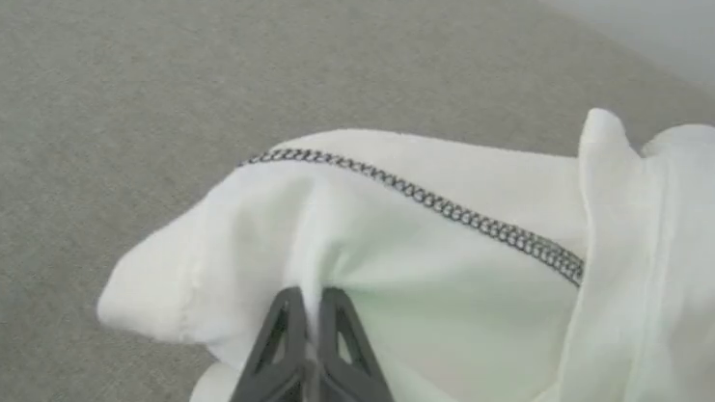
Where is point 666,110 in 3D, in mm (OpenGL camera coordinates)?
(172, 50, -286)

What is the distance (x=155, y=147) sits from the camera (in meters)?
0.226

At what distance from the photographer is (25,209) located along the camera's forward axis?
206mm

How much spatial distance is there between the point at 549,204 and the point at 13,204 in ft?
0.732

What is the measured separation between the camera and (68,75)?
24.6 cm

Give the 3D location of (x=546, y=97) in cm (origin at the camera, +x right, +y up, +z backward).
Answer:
(10.2, 5.6, -27.6)

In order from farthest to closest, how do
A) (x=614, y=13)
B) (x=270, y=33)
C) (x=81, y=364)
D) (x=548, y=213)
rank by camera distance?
(x=614, y=13)
(x=270, y=33)
(x=81, y=364)
(x=548, y=213)

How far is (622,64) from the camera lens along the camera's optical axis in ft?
1.001

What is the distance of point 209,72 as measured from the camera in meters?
0.254

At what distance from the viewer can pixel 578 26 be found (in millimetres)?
323

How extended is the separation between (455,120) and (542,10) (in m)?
0.129

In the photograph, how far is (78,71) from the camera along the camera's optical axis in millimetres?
248

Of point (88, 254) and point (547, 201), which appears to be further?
point (88, 254)

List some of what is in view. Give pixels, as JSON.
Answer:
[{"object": "bunched white garment", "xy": [713, 215]}]

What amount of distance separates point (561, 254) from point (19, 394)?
20.5 centimetres

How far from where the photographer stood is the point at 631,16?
0.421m

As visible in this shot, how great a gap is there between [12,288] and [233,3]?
19.9cm

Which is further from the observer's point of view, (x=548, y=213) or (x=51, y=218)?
(x=51, y=218)
